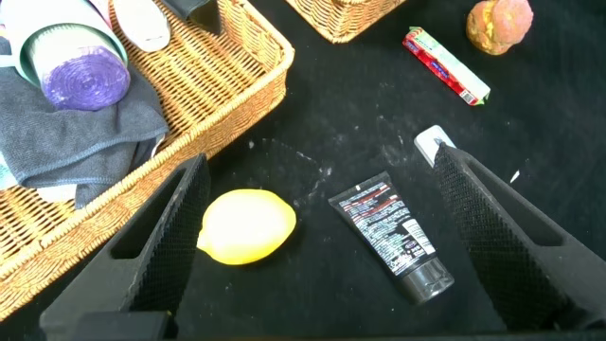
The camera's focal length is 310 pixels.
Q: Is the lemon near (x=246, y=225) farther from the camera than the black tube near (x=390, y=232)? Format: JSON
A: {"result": false}
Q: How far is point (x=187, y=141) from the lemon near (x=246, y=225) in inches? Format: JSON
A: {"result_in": 3.5}
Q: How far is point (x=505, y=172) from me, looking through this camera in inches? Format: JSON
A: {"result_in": 14.7}
